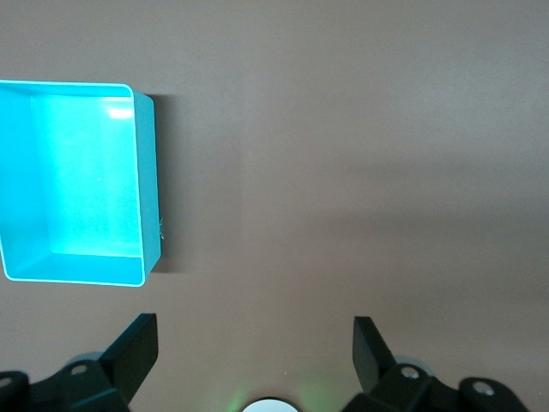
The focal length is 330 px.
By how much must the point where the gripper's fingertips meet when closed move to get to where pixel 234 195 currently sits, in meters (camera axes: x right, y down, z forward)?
(-0.069, -0.089, 0.455)

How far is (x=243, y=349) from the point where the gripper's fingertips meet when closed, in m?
0.582

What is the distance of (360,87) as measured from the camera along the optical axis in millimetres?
569

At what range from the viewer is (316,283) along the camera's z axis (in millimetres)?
656

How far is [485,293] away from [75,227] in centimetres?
81.6

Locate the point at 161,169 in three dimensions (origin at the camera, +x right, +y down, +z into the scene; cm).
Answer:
(-21.3, -7.4, 61.2)

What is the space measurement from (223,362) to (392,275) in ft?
1.301

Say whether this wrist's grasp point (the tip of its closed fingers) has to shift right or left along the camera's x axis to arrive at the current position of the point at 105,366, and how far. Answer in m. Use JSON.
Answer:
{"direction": "left", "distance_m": 0.049}

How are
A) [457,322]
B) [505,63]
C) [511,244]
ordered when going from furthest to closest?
[457,322]
[511,244]
[505,63]

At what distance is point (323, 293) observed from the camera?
2.165 ft

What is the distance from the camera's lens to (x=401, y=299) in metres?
0.659

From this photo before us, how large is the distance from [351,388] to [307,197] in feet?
1.408

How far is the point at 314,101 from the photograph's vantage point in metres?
0.577

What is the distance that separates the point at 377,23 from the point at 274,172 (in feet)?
0.991

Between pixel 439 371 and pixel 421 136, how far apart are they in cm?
48.9

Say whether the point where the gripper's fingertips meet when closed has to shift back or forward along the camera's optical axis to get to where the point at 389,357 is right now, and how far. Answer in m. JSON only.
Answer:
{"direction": "back", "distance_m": 0.048}

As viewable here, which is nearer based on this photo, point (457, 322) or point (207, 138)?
point (207, 138)

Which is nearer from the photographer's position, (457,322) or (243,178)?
(243,178)

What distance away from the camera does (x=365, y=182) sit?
1.991 feet

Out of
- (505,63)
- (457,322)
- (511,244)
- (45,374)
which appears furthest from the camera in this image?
(45,374)

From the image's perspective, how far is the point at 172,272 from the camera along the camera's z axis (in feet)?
2.161

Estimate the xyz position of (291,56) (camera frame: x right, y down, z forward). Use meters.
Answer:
(0.024, -0.260, 0.561)

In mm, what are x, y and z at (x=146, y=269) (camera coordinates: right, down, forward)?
(-225, 103, 569)

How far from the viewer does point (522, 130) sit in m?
0.578

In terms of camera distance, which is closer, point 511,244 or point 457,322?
point 511,244

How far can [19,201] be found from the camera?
1.905ft

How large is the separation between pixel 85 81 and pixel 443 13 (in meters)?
0.618
